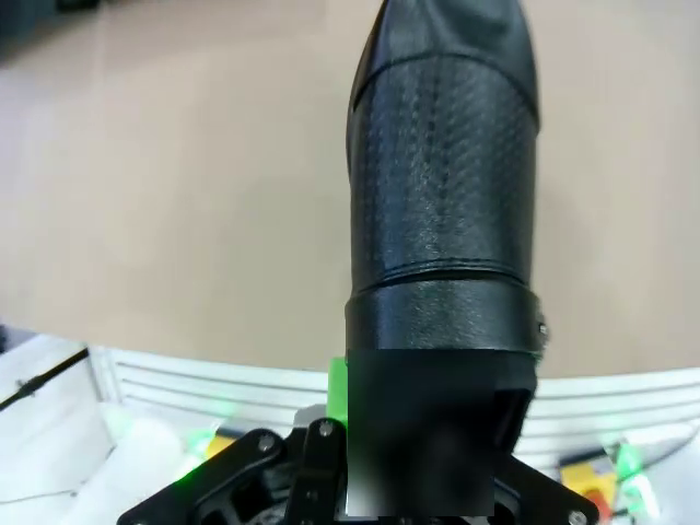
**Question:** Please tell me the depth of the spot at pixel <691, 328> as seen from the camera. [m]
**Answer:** 0.250 m

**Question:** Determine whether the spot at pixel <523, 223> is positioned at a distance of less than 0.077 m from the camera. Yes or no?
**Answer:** no

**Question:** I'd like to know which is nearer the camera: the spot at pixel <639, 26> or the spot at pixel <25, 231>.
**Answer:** the spot at pixel <639, 26>

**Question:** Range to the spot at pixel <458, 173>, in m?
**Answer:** 0.108 m

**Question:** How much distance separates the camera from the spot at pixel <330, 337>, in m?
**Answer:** 0.309 m

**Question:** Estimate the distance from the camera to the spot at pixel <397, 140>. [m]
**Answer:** 0.113 m

